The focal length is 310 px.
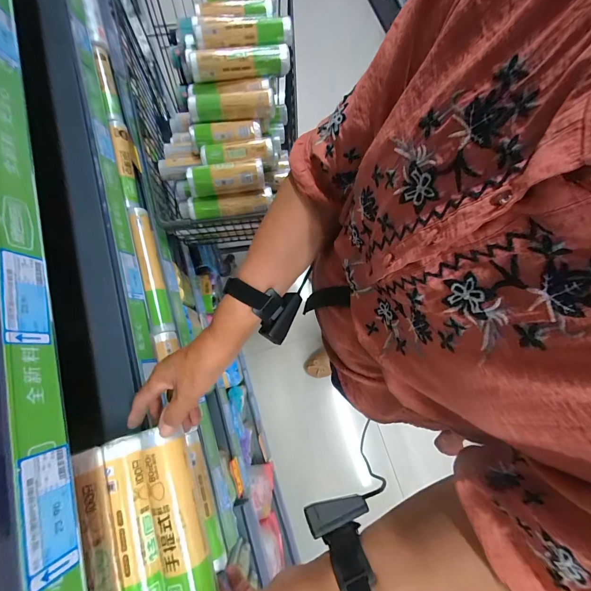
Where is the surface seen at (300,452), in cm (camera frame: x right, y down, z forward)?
(1.7, 73.0, 147.0)

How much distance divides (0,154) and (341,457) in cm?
159.6

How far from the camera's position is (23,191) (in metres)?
0.29

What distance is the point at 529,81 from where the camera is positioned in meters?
0.15

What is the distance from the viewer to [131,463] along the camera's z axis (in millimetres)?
363

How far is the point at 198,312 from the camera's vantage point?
938 mm

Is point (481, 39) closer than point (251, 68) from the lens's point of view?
Yes

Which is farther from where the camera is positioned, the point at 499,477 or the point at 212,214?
the point at 212,214

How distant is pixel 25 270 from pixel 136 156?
0.61m

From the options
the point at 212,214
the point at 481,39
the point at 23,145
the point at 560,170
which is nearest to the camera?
the point at 560,170

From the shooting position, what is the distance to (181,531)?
337 mm

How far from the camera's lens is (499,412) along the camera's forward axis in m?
0.20

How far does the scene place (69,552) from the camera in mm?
223

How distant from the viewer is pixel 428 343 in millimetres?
246

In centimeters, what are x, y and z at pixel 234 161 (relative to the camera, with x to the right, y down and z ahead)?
(-14.1, -30.3, 67.9)

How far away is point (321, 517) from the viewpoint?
0.36m

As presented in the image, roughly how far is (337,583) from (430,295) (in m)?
0.30

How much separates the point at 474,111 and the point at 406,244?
0.09 meters

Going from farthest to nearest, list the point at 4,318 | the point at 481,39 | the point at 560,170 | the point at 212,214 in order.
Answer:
the point at 212,214 > the point at 4,318 > the point at 481,39 > the point at 560,170

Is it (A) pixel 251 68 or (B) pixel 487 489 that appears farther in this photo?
(A) pixel 251 68

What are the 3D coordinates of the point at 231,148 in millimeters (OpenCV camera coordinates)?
(-150, -341, 694)

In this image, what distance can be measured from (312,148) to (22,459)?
0.36 metres

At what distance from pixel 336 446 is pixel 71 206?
1.47 m
